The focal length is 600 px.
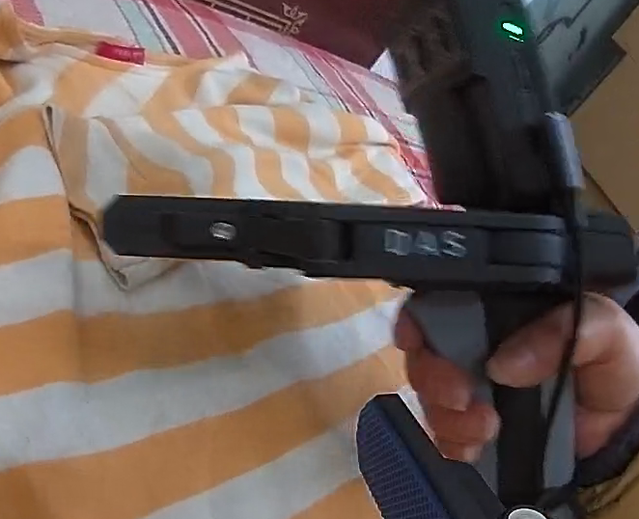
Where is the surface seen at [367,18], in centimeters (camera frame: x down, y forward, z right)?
(-29.5, 70.0, 7.1)

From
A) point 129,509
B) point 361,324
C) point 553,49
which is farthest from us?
point 553,49

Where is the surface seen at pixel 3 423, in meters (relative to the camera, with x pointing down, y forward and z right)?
(0.048, 0.148, -0.088)

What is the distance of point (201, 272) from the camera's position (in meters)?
0.256

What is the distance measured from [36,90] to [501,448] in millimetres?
245

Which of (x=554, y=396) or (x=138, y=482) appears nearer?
(x=138, y=482)

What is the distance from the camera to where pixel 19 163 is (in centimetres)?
20.3

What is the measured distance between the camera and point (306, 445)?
0.231 meters

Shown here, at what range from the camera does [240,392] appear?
226 mm

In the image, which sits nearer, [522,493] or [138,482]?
[138,482]

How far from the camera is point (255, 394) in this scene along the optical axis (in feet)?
0.757

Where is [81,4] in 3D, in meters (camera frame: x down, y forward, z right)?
(-0.180, 0.362, -0.158)

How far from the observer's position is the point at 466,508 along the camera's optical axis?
0.274 ft

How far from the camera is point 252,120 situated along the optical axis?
0.376 meters

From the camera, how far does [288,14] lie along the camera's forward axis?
616 millimetres

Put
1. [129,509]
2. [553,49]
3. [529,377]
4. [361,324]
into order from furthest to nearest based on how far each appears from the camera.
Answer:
[553,49] > [361,324] > [529,377] > [129,509]

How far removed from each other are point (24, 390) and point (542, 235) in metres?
0.161

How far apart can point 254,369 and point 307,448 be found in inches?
1.53

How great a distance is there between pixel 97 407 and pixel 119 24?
304mm

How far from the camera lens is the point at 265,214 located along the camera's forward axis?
0.518ft

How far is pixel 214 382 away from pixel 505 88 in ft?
0.487

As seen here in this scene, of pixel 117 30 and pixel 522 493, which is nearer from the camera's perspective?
pixel 522 493

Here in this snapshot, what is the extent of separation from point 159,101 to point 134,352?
0.608ft
